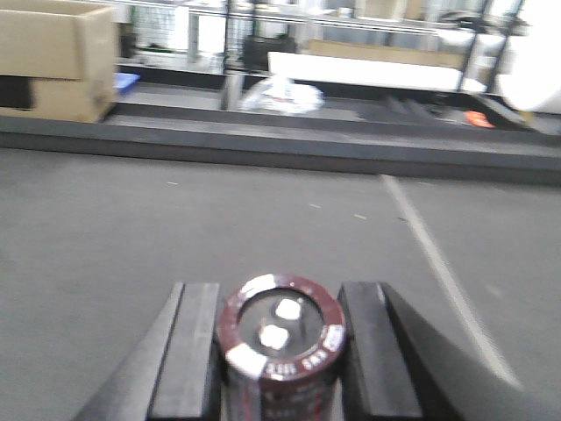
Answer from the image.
<question>As seen in the photo, which lies farther from the camera: the grey tabletop seen at 132,228 or the cardboard box seen at 53,62?</question>
<answer>the cardboard box</answer>
<question>Work out which of pixel 32,202 and the cylindrical capacitor seen at 280,338 is closer to the camera.</question>
<answer>the cylindrical capacitor seen at 280,338</answer>
<question>For the log: distance between the cardboard box seen at 53,62 and pixel 527,327?</question>
<answer>~98.1 centimeters</answer>
